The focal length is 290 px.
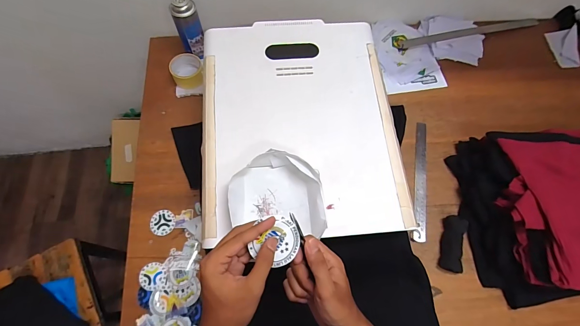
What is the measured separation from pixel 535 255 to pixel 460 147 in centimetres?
29.4

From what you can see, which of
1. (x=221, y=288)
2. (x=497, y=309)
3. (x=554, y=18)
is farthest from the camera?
(x=554, y=18)

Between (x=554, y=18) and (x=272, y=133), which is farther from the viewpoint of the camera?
(x=554, y=18)

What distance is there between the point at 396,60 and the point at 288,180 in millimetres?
563

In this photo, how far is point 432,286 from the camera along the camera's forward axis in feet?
2.194

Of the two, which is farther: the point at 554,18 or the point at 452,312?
the point at 554,18

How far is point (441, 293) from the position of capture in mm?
660

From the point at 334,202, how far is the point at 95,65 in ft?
6.042

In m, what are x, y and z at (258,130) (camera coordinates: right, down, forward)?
(-0.066, -0.067, 0.612)

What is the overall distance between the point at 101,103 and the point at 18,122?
0.399 metres

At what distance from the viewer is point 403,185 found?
1.894ft

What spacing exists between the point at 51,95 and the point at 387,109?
1807 millimetres

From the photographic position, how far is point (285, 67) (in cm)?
66.7

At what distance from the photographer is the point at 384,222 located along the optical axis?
1.809 ft

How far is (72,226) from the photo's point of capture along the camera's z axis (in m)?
1.470

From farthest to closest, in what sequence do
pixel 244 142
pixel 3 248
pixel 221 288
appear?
pixel 3 248 → pixel 244 142 → pixel 221 288

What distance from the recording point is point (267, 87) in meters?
0.649

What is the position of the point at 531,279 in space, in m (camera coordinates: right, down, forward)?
(0.493, 0.237, 0.601)

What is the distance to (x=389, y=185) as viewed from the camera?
575 millimetres

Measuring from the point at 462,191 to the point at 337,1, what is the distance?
0.811m

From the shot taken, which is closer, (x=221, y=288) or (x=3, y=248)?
(x=221, y=288)

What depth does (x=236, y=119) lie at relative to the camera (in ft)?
2.014

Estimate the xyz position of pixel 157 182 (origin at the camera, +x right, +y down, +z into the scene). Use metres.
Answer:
(-0.323, 0.048, 0.720)
